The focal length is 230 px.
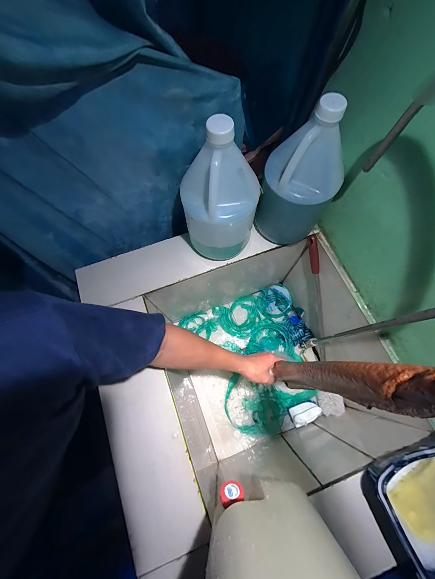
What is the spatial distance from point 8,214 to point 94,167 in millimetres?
207

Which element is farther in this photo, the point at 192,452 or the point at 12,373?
the point at 192,452

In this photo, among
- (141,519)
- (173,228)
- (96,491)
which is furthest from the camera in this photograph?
(96,491)

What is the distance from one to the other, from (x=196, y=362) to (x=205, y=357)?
0.064 feet

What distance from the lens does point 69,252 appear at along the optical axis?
1.943 feet

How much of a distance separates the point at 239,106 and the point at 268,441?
898 millimetres

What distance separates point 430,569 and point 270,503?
0.893ft

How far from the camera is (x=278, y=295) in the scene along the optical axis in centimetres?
88.2

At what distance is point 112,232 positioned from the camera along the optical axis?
23.77 inches

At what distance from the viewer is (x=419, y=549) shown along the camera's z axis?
0.362 m

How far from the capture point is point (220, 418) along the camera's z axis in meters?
0.793

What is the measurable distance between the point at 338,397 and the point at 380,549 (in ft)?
1.225

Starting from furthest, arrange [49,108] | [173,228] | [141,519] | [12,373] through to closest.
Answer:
1. [173,228]
2. [141,519]
3. [49,108]
4. [12,373]

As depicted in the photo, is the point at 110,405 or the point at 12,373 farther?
the point at 110,405

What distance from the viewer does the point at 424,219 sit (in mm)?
359

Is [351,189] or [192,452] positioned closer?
[351,189]

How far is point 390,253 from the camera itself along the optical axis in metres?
0.439

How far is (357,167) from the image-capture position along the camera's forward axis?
432 mm

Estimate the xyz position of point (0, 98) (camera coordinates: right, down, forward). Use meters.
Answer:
(-0.267, -0.235, 0.283)

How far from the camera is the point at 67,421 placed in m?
0.282

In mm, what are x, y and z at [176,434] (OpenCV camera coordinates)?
(-82, 291, 459)

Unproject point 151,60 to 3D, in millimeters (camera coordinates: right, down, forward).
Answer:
(-88, -305, 306)

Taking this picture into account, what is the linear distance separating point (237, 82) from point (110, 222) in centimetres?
39.9
